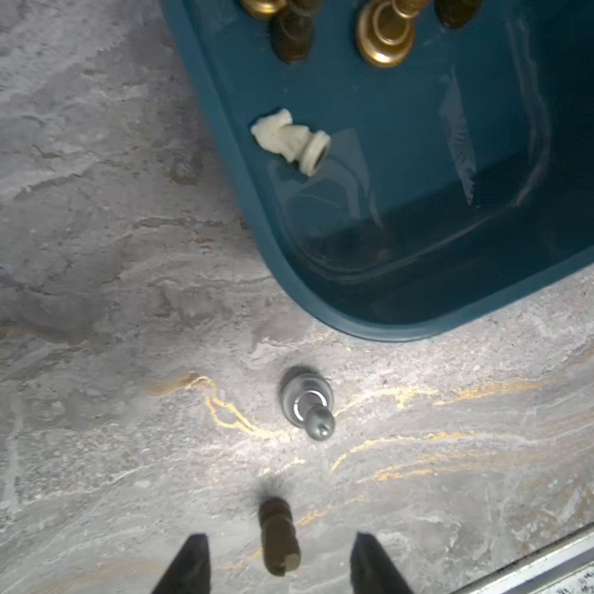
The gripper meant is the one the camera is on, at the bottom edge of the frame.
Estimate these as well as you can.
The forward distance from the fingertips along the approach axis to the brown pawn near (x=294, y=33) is 0.127 m.
